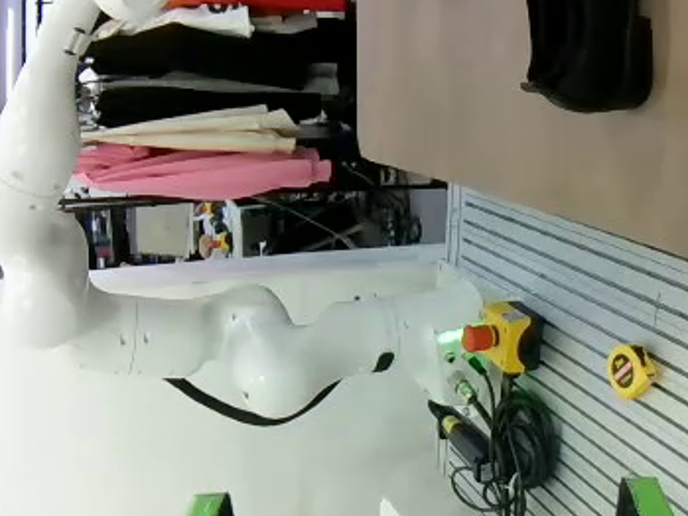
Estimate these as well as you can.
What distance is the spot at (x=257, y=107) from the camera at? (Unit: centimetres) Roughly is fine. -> 206 cm
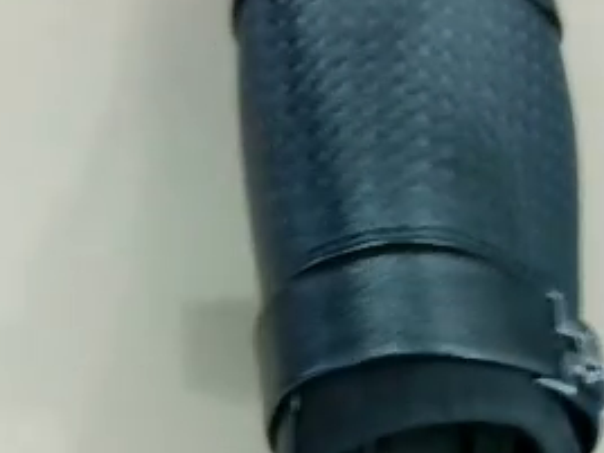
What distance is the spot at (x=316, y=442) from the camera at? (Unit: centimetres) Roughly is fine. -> 15 cm
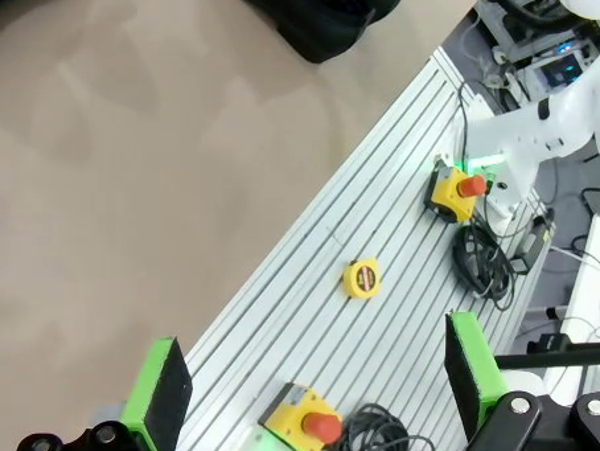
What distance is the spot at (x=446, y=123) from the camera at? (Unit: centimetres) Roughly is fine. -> 93 cm
